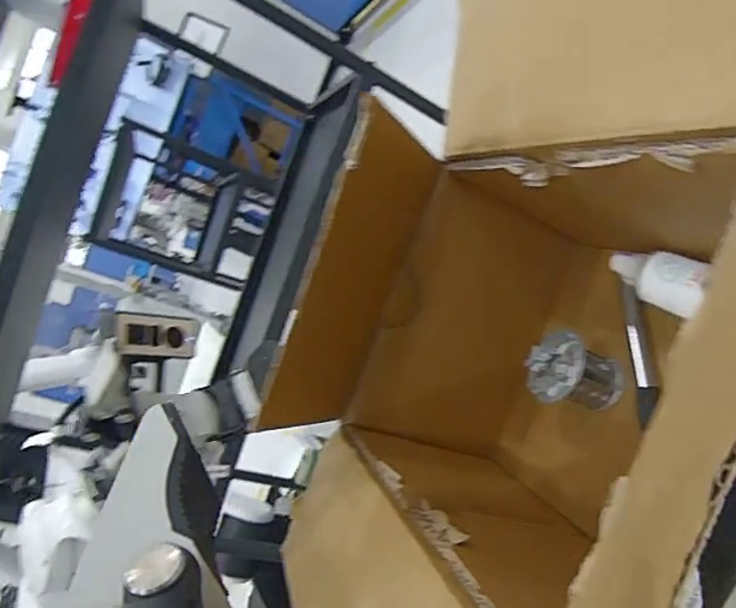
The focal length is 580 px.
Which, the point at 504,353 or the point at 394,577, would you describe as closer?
the point at 394,577

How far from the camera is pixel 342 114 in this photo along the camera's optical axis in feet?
3.12

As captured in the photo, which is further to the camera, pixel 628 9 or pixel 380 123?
pixel 380 123

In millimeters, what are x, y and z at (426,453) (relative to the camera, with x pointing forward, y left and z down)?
(483, -47, 127)

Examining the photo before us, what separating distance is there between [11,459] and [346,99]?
41.65 inches

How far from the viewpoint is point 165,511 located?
0.319 feet

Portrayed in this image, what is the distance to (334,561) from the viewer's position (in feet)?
1.30

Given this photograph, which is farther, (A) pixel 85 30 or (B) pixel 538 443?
(A) pixel 85 30

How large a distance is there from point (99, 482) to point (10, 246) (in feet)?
1.52

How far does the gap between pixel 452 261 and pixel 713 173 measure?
0.868 feet

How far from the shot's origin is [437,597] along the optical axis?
282 mm

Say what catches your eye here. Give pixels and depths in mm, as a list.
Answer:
- bottle (668,279): 356 mm

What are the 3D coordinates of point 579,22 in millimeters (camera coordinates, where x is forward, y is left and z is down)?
(300, -110, -149)

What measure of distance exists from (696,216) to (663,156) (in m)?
0.08

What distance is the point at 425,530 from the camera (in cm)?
33.3

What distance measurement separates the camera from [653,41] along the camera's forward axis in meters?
0.25

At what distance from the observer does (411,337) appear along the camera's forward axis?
0.49 meters

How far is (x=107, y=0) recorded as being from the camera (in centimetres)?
81.6
